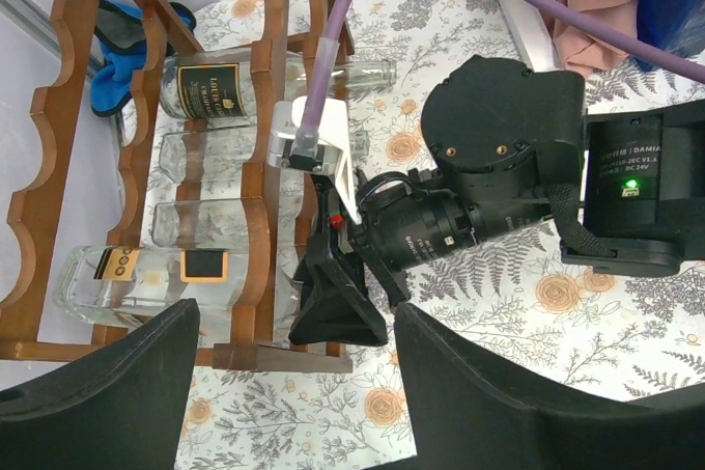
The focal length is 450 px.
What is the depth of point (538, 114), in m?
0.197
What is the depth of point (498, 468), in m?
0.071
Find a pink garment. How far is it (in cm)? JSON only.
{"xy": [585, 54], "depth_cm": 47.2}
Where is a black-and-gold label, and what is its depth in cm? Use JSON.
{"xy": [206, 82], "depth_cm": 54.8}
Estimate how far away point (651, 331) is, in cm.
42.1
